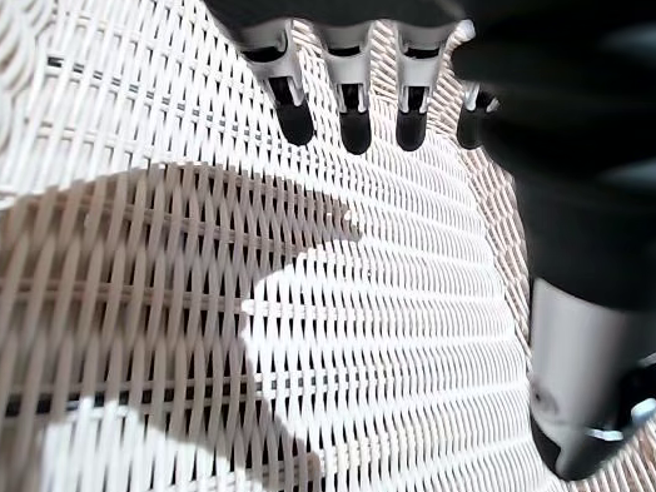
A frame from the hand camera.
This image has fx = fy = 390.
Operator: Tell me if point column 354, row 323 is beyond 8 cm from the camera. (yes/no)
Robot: yes
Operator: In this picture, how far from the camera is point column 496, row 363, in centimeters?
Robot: 24.3 cm
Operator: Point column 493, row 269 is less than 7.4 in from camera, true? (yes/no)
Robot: no
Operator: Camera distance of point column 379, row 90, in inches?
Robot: 11.6 in
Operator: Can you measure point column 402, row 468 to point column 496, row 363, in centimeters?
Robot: 11.1 cm
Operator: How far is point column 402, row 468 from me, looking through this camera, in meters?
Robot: 0.165 m
